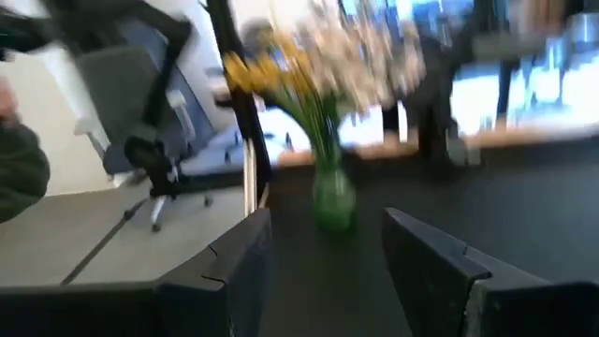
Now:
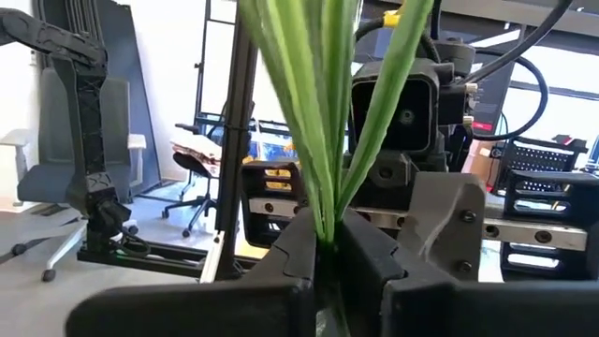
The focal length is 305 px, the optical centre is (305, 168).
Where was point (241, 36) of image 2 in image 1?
out of view
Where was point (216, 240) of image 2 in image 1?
[247, 148]
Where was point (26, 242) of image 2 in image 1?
[131, 208]
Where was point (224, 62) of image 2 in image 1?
out of view
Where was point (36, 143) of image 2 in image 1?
[100, 125]
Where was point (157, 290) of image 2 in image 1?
on the gripper
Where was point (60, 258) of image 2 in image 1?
[159, 213]
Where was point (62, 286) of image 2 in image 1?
[168, 232]
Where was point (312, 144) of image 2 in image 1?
moved
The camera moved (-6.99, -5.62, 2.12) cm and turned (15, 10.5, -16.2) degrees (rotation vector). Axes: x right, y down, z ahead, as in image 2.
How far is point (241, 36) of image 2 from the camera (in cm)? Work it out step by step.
Same point in image 1: out of view, so can't triangulate
Depth by eye ~ 48.8 cm
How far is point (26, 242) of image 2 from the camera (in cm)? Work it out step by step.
Same point in image 1: (131, 208)
Lens distortion: small
Without the rotation = (131, 208) rotated by (-15, -10.5, 16.2) degrees = (17, 234)
Parallax in x = 17 - 26 = -9 px, too small to triangulate
Depth by eye ~ 197.4 cm
